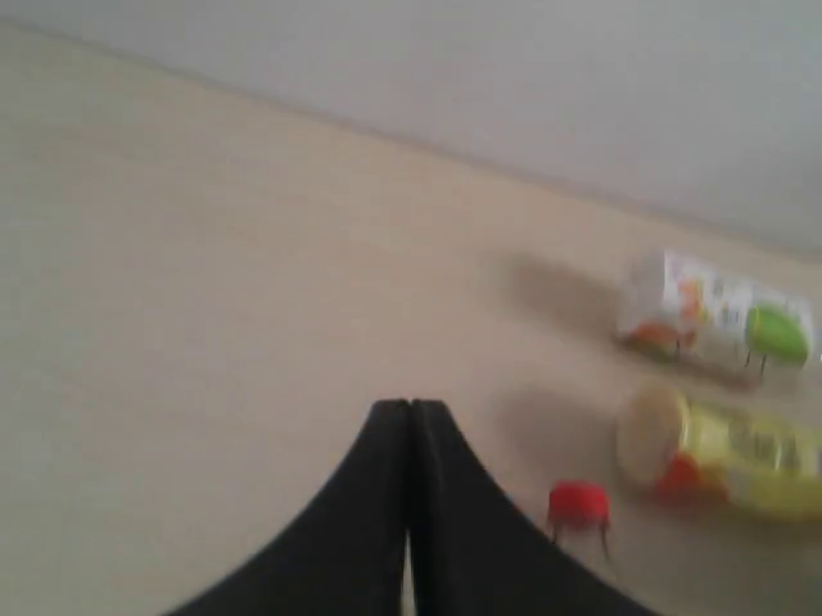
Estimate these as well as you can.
- From the wrist camera view, is the bottle at (689,311) on the gripper's left side? (Y/N)
= N
- Looking down the gripper's axis, how far ahead of the tips is the bottle at (689,311)? Report lengths in inches.
= 11.2
